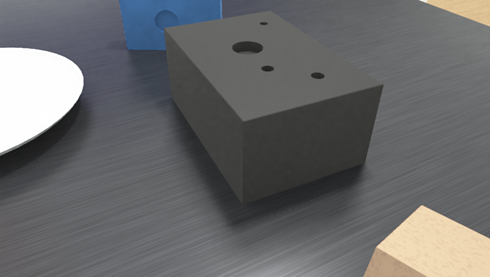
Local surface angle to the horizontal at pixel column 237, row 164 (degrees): 90
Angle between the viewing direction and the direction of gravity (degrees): 53
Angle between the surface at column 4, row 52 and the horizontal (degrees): 47
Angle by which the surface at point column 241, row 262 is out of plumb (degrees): 90
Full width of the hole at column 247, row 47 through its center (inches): 1.1
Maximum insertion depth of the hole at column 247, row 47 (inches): 0.4
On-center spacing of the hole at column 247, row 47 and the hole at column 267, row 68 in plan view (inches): 1.7
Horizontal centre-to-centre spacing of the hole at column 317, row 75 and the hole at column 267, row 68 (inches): 1.5
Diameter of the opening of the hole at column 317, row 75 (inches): 0.4
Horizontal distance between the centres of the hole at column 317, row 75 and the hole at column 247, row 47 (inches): 2.9
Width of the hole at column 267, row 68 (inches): 0.4
